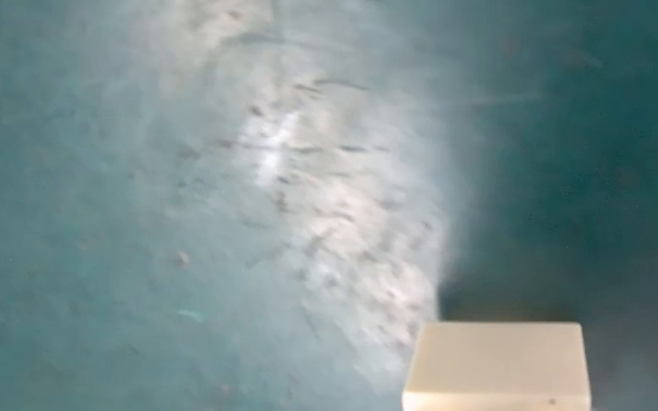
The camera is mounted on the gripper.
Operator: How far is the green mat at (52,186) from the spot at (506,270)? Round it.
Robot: Approx. 10cm.
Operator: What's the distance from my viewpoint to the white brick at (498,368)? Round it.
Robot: Approx. 9cm.
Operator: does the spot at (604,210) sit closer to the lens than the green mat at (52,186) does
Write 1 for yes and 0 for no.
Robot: 1
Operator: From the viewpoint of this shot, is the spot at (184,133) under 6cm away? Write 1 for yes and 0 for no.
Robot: 0
